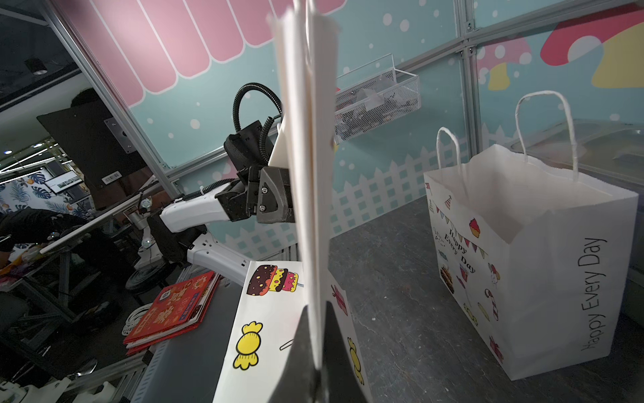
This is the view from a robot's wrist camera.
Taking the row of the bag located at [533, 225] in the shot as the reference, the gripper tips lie below it.
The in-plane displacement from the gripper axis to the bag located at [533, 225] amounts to 24.6 centimetres to the right and 5.6 centimetres down.
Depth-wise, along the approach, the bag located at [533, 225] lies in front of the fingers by 15.5 centimetres.
